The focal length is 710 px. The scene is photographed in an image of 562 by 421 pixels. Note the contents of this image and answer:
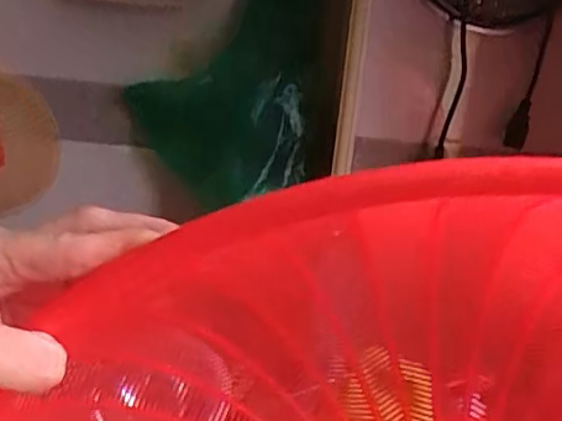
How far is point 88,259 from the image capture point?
0.261 meters

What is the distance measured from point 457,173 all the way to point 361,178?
0.033 metres

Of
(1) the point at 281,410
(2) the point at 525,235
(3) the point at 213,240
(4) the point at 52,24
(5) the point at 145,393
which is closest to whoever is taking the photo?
(3) the point at 213,240

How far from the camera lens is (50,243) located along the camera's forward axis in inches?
10.29

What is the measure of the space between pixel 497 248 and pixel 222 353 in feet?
0.542

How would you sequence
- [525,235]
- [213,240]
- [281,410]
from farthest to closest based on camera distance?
[281,410], [525,235], [213,240]

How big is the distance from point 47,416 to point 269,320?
128 mm

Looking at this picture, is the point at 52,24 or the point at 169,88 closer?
the point at 169,88

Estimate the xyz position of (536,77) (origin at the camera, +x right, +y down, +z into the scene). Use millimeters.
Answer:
(306, -160, 869)

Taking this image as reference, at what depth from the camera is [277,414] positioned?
1.483 feet

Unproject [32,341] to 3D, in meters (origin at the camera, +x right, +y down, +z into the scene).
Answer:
(-0.091, 0.048, 0.258)

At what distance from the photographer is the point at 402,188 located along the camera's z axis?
255 mm

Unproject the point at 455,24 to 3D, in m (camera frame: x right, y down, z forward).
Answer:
(0.194, -0.208, 0.807)

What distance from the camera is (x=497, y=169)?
0.801 feet

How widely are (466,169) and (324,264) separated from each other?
13.3 cm

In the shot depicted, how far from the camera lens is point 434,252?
0.350 metres

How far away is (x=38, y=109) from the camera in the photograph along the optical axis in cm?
114.9

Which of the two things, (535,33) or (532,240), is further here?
(535,33)

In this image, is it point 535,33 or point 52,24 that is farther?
point 52,24

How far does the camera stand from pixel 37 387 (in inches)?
10.07

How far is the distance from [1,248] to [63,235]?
0.024 metres

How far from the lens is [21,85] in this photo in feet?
3.853

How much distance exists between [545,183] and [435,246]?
4.08 inches
